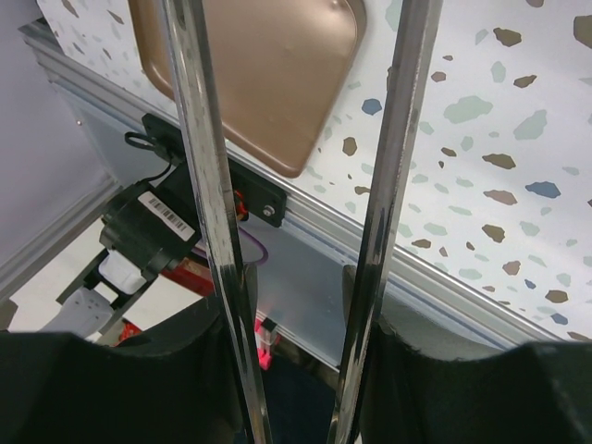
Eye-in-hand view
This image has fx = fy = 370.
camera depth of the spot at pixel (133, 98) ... 42.1 centimetres.
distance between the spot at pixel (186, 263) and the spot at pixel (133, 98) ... 39.0 centimetres.
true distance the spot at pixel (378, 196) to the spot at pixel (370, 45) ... 18.1 centimetres.
